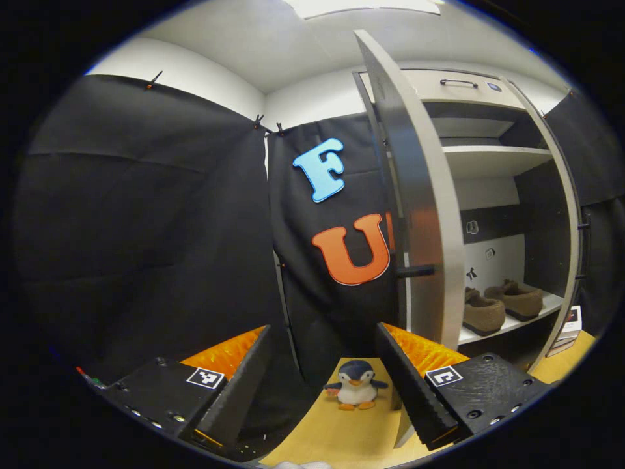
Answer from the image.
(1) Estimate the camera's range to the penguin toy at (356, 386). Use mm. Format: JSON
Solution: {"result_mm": 456}
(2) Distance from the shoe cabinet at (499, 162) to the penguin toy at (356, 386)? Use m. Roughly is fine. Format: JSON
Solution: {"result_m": 0.83}
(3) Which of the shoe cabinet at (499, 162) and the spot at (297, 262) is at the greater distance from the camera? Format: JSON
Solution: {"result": "spot at (297, 262)"}
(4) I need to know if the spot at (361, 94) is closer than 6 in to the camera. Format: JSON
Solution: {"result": false}
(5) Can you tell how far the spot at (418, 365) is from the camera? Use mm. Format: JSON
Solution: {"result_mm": 78}
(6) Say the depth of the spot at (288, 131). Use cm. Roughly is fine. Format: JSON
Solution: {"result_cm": 103}
